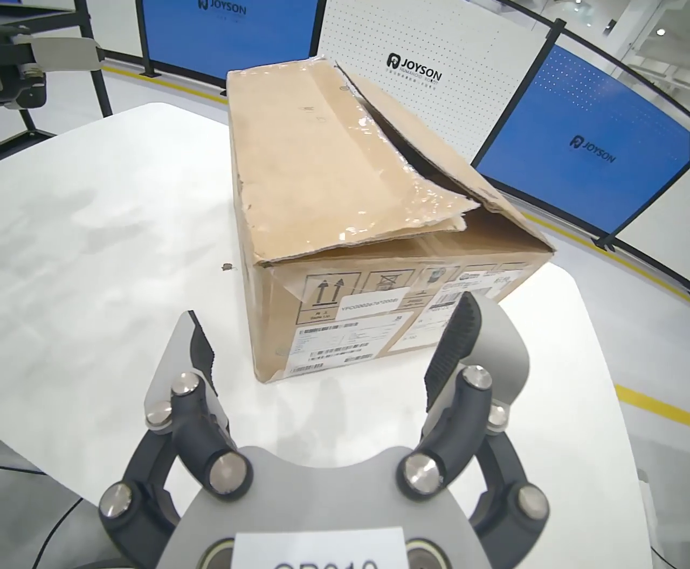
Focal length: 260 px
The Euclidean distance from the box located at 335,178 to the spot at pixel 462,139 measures 97 in.
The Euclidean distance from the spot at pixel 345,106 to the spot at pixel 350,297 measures 7 in.
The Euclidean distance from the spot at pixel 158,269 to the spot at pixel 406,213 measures 12 in.
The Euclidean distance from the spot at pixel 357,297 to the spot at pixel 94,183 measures 18 in.
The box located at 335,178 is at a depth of 7 in.
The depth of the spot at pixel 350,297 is 7 in.
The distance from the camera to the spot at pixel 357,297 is 7 in.
